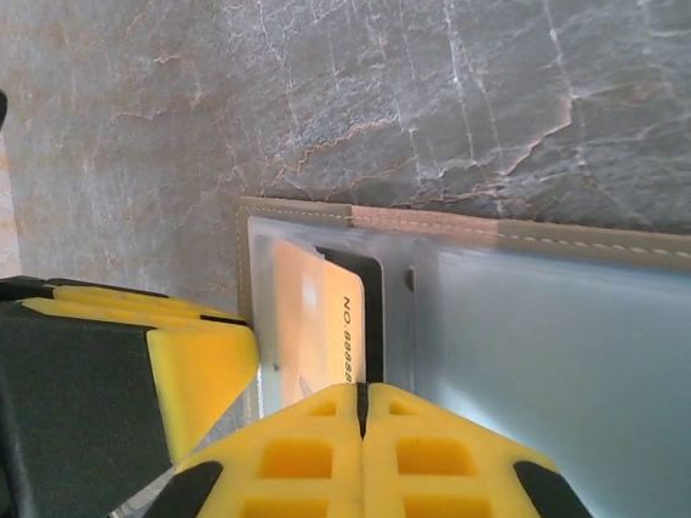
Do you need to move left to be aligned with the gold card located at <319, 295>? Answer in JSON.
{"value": true}

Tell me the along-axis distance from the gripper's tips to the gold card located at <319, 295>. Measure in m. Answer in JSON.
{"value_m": 0.037}

